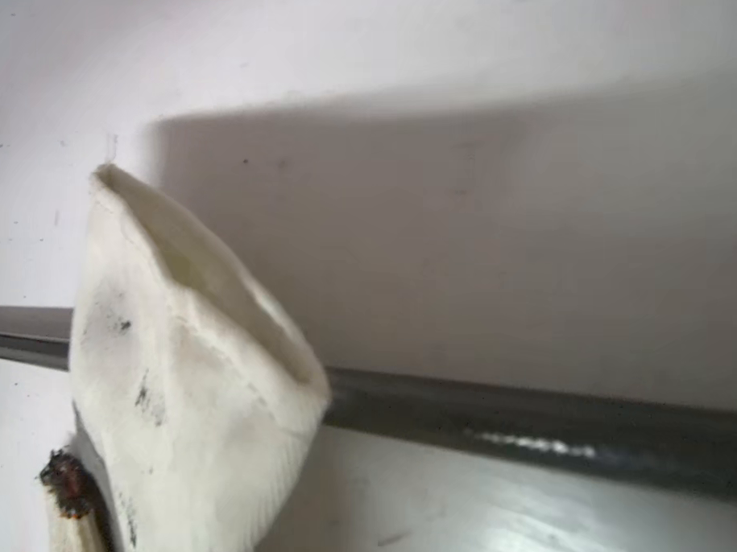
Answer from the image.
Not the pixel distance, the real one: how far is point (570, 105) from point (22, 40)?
24.0 cm

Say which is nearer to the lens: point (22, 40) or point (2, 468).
Point (22, 40) is closest.

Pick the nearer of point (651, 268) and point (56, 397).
That's point (651, 268).

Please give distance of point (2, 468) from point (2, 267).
It's about 11.6 cm.

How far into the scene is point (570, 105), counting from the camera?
It's roughly 11.3 cm from the lens.

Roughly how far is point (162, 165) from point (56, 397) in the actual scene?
approx 13.2 cm

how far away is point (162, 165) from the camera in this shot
It's 17.5 cm away.

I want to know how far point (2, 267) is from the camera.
The depth is 25.7 cm.

